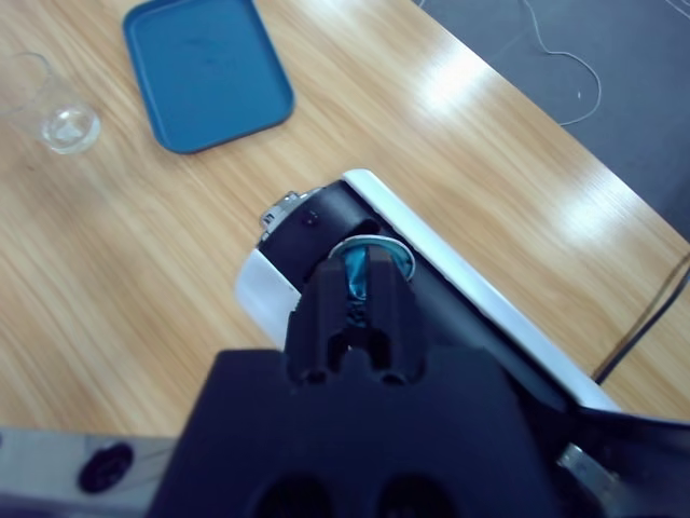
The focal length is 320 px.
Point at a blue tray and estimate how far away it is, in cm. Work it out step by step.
Pixel: (214, 85)
Opposite edges: (139, 87), (271, 44)
Span in pixels = sqrt((271 - 139)^2 + (87 - 44)^2) = 139 px
Actual span: about 17.1 cm
Depth = focal length * actual span / span in pixels = 320 * 17.1 / 139 = 39.4 cm
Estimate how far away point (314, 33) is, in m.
0.426
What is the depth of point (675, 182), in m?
1.294
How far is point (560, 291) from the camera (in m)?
0.364
